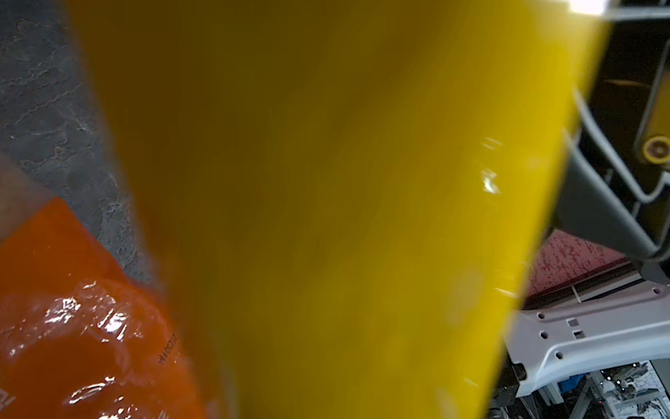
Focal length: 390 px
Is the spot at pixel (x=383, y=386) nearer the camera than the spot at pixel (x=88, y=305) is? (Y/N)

Y.

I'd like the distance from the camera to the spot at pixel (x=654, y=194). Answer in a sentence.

In camera coordinates, the spot at pixel (x=654, y=194) has a depth of 8.9 centimetres.

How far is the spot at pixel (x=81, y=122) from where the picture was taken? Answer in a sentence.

The camera sees the spot at pixel (x=81, y=122) at a depth of 28.0 centimetres.

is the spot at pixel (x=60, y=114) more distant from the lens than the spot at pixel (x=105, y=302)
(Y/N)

Y.

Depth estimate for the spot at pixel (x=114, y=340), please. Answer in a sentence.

The spot at pixel (x=114, y=340) has a depth from the camera of 20.2 centimetres.

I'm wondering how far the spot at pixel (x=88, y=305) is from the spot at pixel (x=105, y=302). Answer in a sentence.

distance from the spot at pixel (x=105, y=302) to the spot at pixel (x=88, y=305) is roughly 0.8 centimetres

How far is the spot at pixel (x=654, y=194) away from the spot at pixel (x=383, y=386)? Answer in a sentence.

The distance from the spot at pixel (x=654, y=194) to the spot at pixel (x=383, y=386) is 7.5 centimetres.

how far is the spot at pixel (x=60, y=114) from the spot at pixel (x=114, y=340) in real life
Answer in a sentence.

The real-world distance between the spot at pixel (x=114, y=340) and the spot at pixel (x=60, y=114) is approximately 16.1 centimetres.

